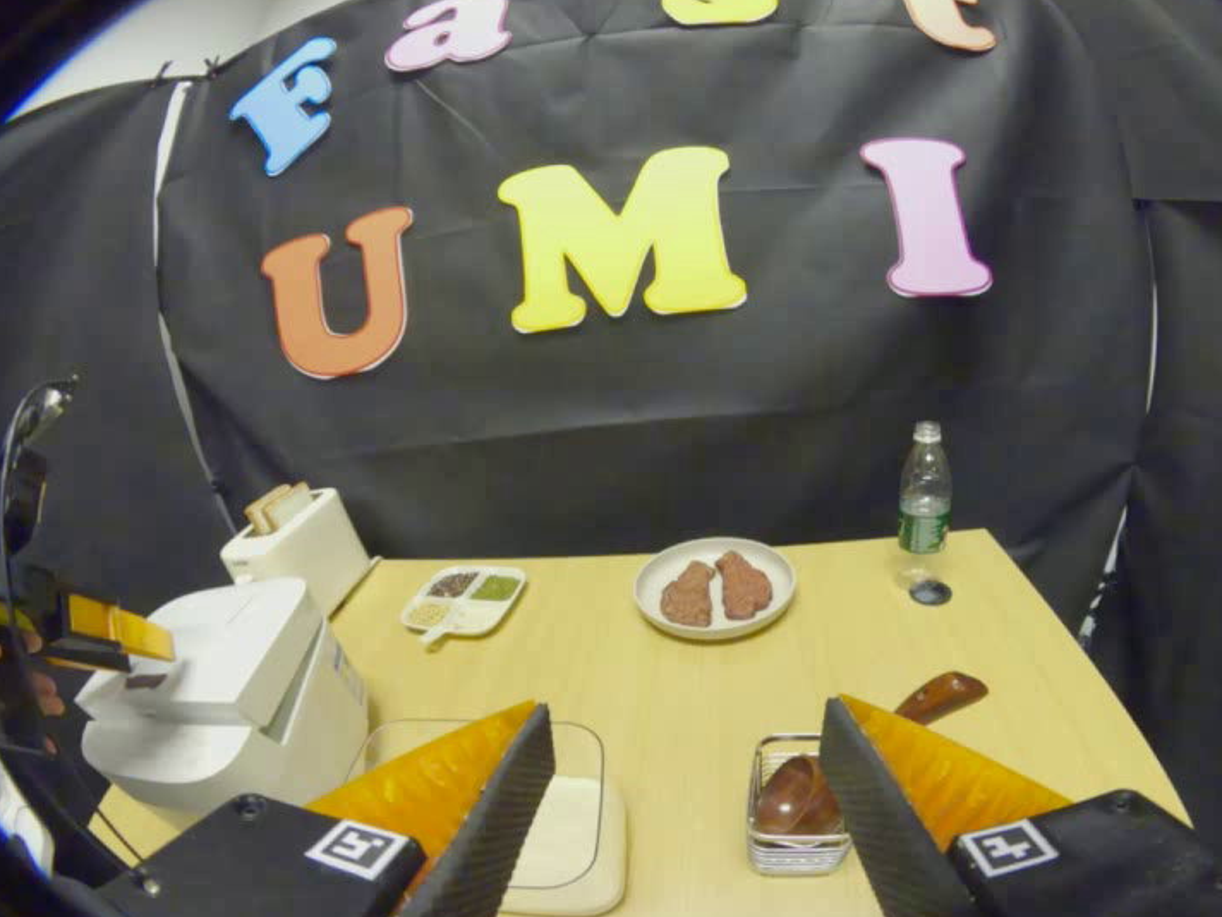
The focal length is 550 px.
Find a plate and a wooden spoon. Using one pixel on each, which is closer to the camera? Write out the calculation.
Plate: at (704, 548), depth ~ 75.9 cm
Wooden spoon: at (795, 806), depth ~ 29.7 cm
Depths: 29.7 < 75.9
Closer to the camera: wooden spoon
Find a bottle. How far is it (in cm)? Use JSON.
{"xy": [925, 479], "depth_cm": 57.8}
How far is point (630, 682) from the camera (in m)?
0.540
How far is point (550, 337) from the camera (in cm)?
79.2
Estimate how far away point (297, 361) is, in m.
0.757
